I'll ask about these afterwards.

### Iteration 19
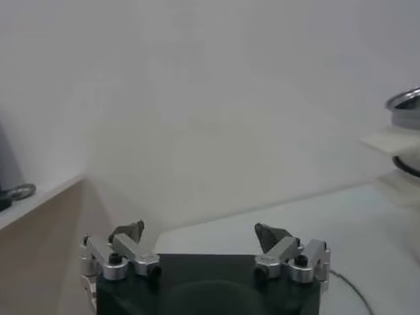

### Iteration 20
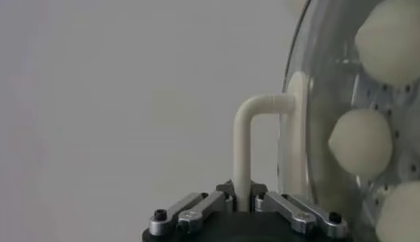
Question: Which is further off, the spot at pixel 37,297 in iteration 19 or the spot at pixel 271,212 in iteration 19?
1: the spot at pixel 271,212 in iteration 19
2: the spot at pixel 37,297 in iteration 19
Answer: 2

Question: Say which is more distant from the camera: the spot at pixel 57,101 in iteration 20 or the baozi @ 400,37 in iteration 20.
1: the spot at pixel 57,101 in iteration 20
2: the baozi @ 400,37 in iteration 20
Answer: 1

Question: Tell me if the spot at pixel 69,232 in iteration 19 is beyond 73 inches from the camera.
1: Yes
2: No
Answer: 2

